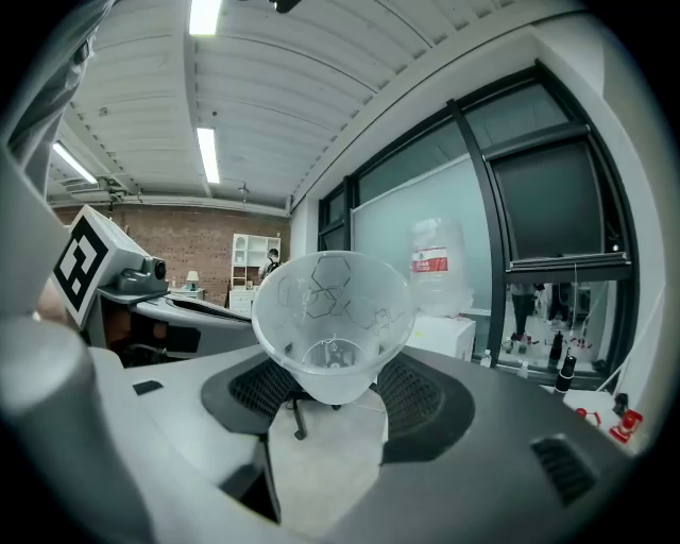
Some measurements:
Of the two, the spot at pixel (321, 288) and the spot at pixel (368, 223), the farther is the spot at pixel (368, 223).
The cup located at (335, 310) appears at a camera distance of 11.1cm.
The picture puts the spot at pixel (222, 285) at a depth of 290.0cm.
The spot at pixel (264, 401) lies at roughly 7.5cm from the camera.
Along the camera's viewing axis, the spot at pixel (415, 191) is 138.7cm out.
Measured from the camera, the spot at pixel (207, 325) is 9.6cm away.
